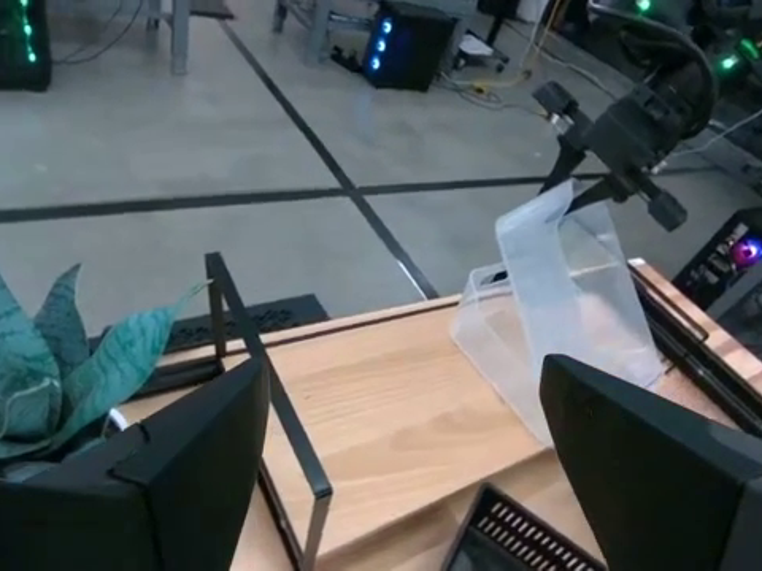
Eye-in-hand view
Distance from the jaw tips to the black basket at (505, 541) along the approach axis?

27.0 cm more.

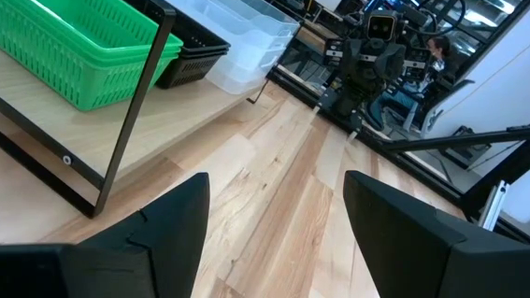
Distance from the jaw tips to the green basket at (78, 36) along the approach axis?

14.0 cm more.

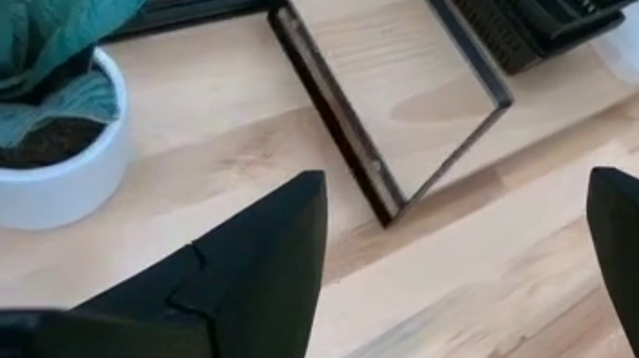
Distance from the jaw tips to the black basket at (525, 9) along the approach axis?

34.1 cm more.

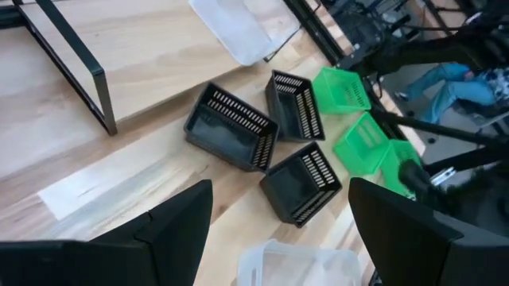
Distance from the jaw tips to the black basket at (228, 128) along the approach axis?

38.5 cm more.

